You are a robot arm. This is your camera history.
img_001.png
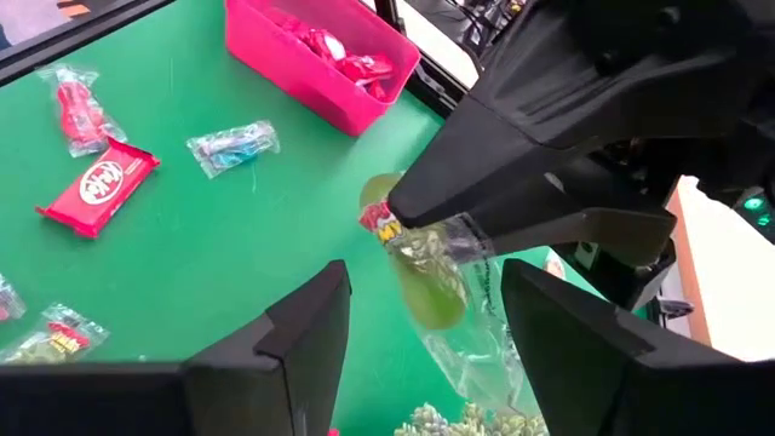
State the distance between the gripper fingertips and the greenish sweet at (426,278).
1.6 centimetres

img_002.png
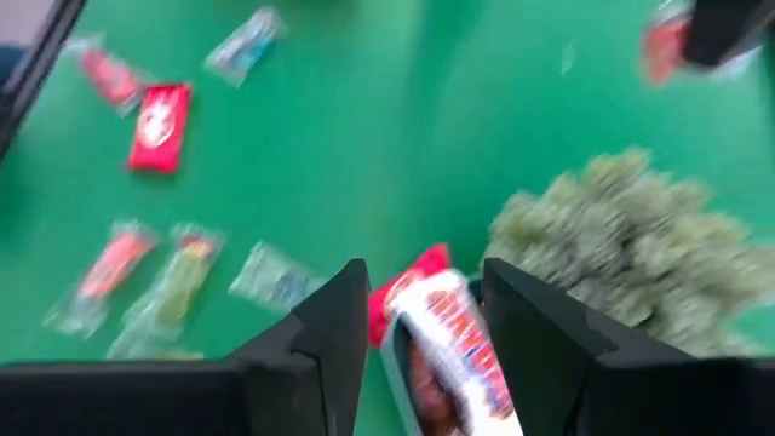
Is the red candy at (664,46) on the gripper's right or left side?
right

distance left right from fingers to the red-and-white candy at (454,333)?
2.8 centimetres right

